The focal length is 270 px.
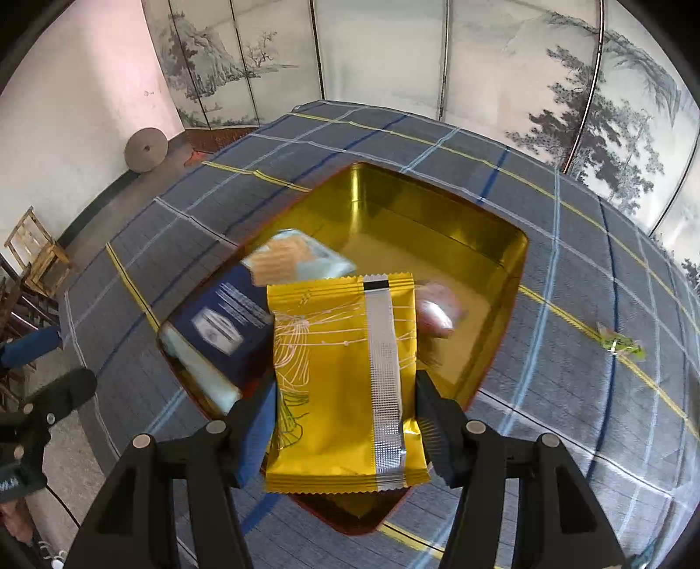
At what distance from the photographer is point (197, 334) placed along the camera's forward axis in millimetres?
134

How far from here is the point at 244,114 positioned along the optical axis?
46.72 inches

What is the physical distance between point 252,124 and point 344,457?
166.2cm

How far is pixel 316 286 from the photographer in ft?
0.427

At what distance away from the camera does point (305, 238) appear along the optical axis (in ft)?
0.578

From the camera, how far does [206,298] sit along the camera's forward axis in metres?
0.146

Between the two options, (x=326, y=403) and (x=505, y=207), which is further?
(x=505, y=207)

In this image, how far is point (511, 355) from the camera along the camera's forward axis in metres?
0.174

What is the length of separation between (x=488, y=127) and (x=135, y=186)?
272.8cm

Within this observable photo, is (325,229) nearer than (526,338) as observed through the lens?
No

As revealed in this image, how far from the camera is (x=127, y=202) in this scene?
5.337 ft

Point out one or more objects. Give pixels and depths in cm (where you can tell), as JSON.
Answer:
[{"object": "yellow snack packet", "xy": [346, 377], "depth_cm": 10.7}, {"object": "small green wrapper", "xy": [619, 344]}, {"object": "small pink packet", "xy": [435, 313]}, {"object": "gold-lined red tin", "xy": [438, 219], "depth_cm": 23.0}]

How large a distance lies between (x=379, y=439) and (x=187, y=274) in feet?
0.777

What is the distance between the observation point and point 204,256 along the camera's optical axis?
0.248 meters

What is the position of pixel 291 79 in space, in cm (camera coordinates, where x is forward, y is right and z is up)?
(88.0, -24.1, 100.6)

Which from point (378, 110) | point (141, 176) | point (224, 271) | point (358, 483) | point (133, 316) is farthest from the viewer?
point (141, 176)

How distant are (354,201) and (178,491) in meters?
0.302

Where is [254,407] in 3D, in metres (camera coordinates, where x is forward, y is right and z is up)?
(0.086, -0.032, -0.037)
